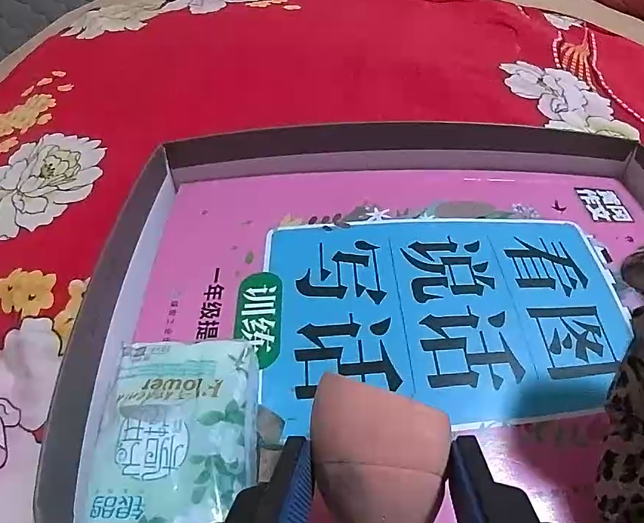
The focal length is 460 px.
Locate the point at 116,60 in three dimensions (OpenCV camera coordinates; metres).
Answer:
(-0.210, -0.207, 0.394)

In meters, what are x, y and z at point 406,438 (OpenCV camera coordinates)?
(0.020, 0.043, 0.103)

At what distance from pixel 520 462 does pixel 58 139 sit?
359 millimetres

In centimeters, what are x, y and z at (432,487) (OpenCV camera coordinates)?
(2.7, 5.5, 10.0)

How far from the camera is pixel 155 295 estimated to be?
0.20 metres

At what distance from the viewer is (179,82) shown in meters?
0.35

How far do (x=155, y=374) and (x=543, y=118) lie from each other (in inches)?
12.69

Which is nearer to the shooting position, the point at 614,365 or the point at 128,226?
the point at 614,365

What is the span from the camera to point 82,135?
0.990ft

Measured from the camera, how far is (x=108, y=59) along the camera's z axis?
0.40 meters

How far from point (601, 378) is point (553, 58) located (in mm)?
370

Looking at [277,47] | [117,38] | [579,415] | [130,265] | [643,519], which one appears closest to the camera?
[643,519]

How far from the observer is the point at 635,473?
0.345 feet

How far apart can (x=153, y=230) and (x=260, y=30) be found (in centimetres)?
28.3

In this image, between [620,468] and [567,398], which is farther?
[567,398]

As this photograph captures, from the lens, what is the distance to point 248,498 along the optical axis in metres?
0.09

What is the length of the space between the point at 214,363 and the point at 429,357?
82 millimetres

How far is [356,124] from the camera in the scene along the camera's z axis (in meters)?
0.25

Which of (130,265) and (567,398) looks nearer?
(567,398)

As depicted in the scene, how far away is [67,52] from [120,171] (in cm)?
29.6

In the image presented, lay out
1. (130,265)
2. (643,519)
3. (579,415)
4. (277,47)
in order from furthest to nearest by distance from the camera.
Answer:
(277,47) > (130,265) > (579,415) > (643,519)

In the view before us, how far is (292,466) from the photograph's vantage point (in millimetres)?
99

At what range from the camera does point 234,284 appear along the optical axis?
206 mm
